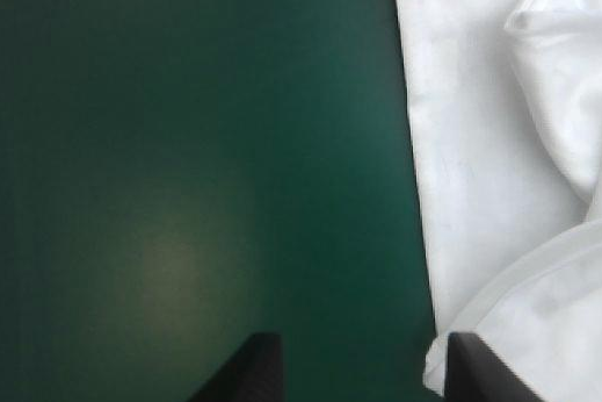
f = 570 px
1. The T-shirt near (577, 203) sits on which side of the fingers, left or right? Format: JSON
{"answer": "right"}
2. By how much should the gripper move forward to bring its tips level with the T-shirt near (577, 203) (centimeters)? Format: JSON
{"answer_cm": 12.2}
